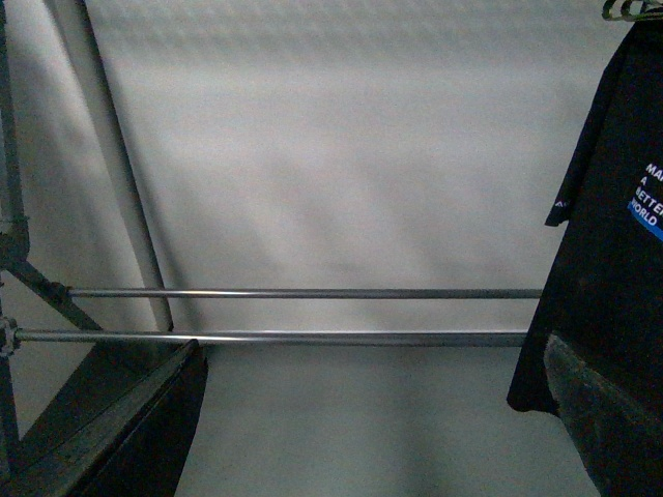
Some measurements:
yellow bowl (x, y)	not found
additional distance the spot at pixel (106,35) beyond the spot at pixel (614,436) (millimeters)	1066
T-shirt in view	true
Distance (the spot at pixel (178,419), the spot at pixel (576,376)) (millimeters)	83
